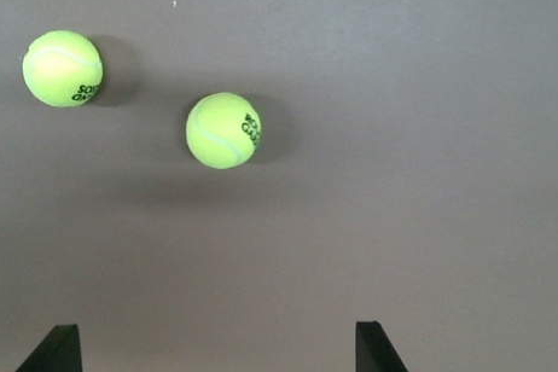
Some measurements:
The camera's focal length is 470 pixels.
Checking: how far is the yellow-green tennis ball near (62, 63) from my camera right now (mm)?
Its depth is about 394 mm.
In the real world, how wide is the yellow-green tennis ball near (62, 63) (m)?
I'd put it at 0.07 m.
